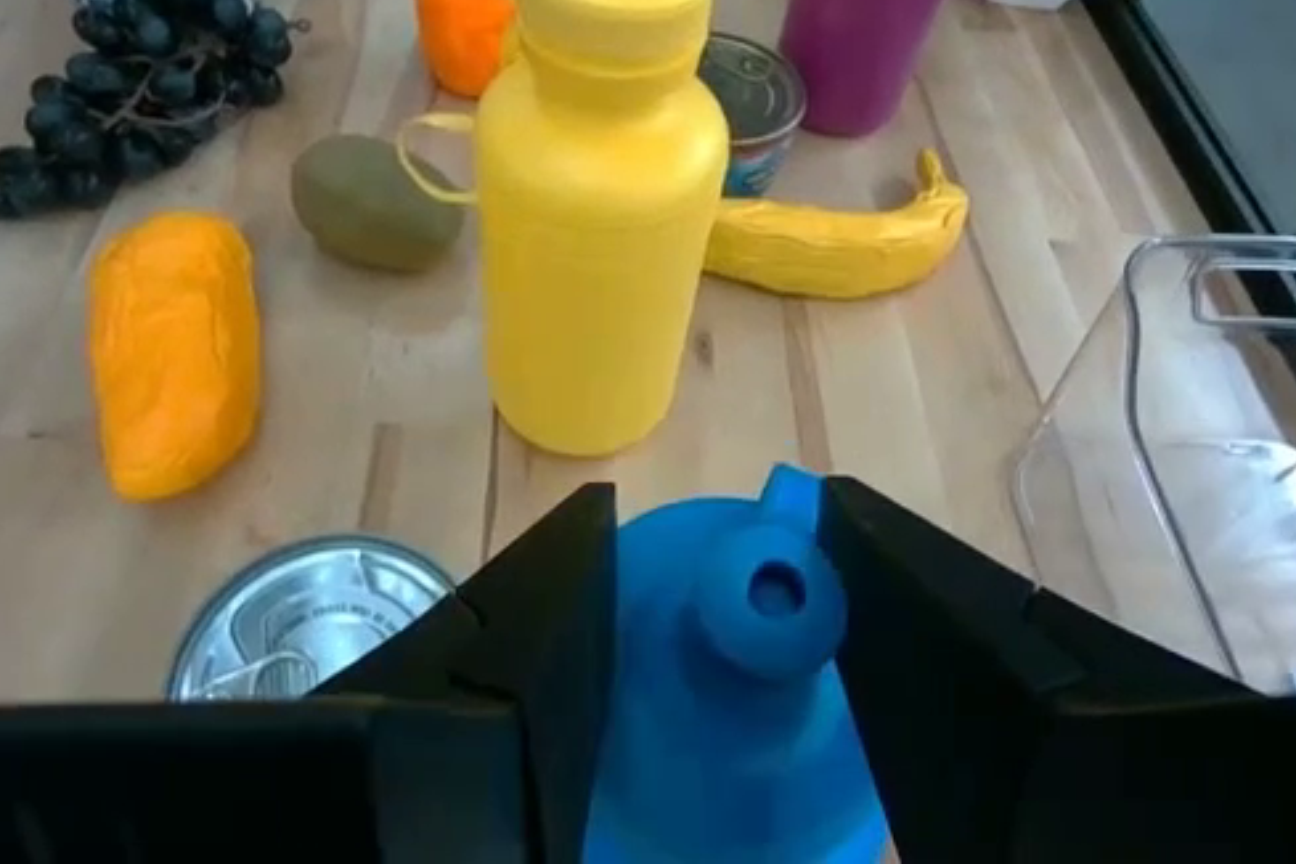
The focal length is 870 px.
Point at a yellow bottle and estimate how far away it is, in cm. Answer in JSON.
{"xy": [600, 125], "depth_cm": 21.9}
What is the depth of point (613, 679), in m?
0.10
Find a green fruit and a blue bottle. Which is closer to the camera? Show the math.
Green fruit: at (372, 216), depth ≈ 33.9 cm
Blue bottle: at (738, 783), depth ≈ 9.5 cm
Depths: 9.5 < 33.9
Closer to the camera: blue bottle
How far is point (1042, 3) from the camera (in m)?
0.55
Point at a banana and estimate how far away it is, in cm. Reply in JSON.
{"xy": [796, 250], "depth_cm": 36.6}
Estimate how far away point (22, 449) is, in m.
0.30
